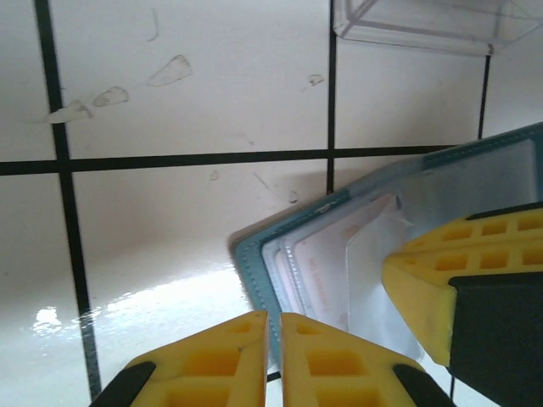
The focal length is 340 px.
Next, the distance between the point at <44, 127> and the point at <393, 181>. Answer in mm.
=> 140
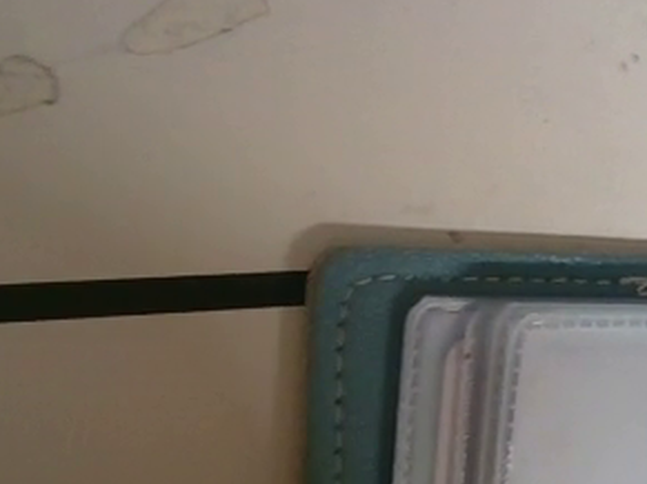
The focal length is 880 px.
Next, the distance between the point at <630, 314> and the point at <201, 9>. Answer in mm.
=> 59
